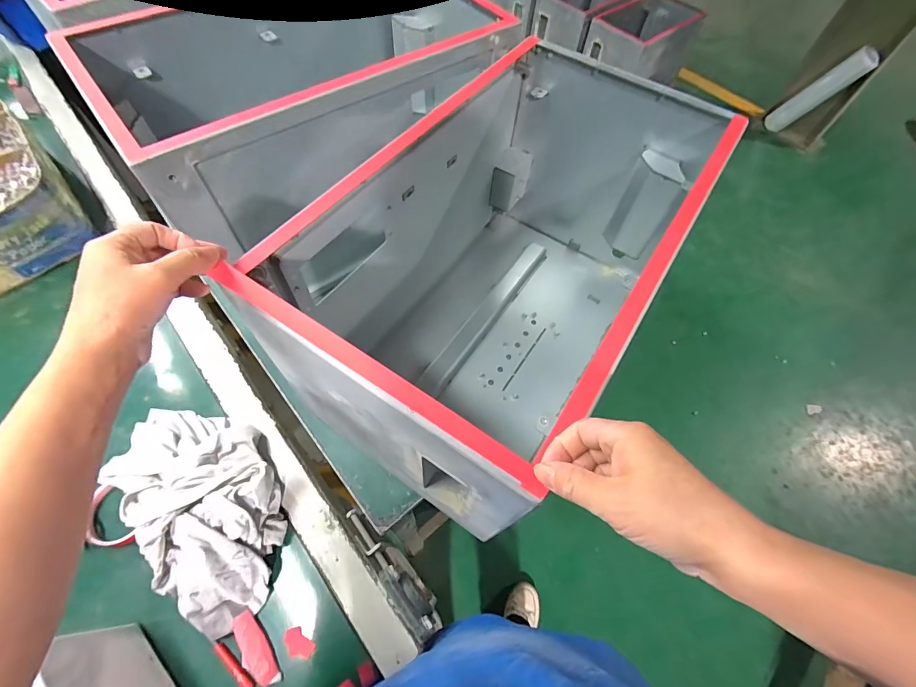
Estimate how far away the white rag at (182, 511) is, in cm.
50.1
